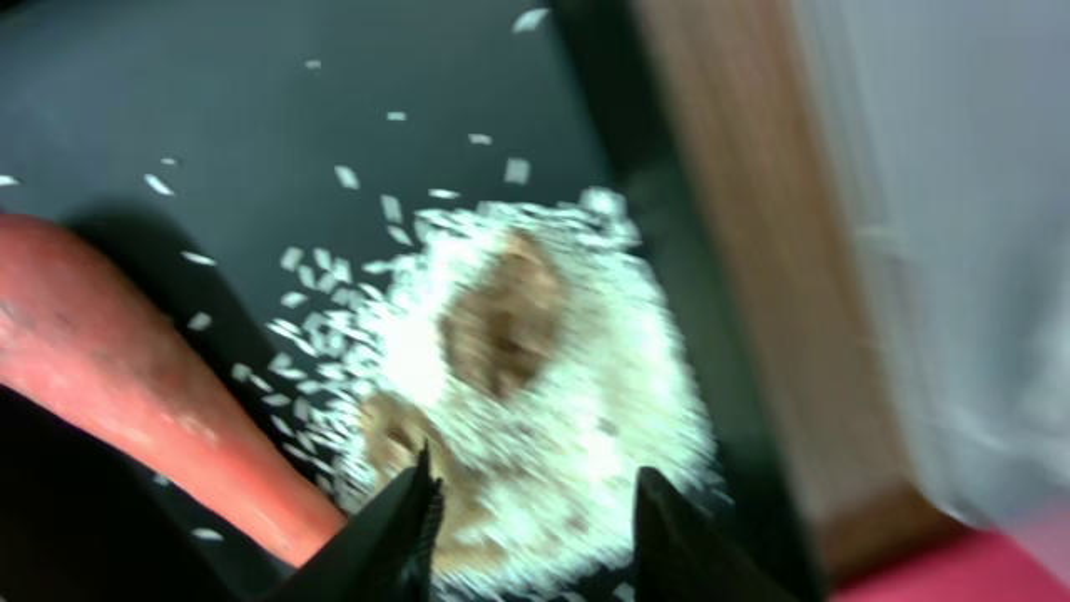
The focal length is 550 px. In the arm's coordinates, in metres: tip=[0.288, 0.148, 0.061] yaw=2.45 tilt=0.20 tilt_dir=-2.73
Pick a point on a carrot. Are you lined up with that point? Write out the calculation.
Carrot: pixel (97, 360)
Going straight down, the gripper lands at: (511, 347)
Error right in the image ≈ -0.101 m
Error up in the image ≈ 0.009 m, ignoring height (the point only appears below the landing spot because of the viewpoint)
Image right, in the arm's axes = (cos(yaw), sin(yaw)) = (cos(2.45), sin(2.45)) = (-0.770, 0.638)
Image up, in the arm's axes = (-sin(yaw), cos(yaw)) = (-0.638, -0.770)
Move = error right * image right + error up * image up = -0.101 * (-0.770, 0.638) + 0.009 * (-0.638, -0.770) = (0.072, -0.071) m
New position = tip + move = (0.288, 0.148) + (0.072, -0.071) = (0.360, 0.077) m
Length of the move = sqrt(0.072^2 + (-0.071)^2) = 0.101 m
Lined up (within 0.02 m)? 0.101 >= 0.02, so no
